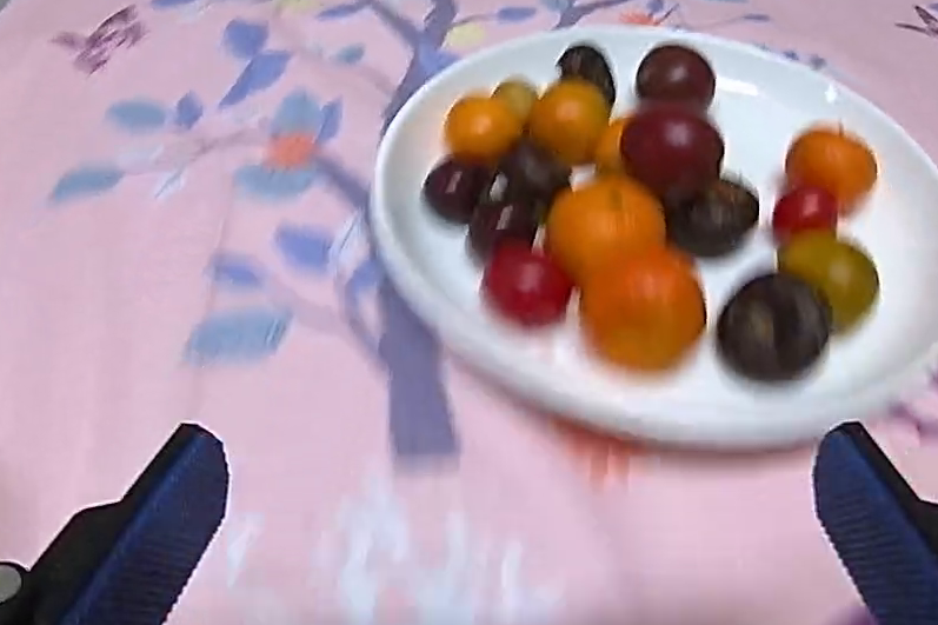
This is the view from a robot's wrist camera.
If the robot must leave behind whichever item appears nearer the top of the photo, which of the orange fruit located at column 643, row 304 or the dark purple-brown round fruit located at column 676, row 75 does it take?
the orange fruit

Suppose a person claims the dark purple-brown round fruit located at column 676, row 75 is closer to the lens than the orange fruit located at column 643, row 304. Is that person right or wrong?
wrong

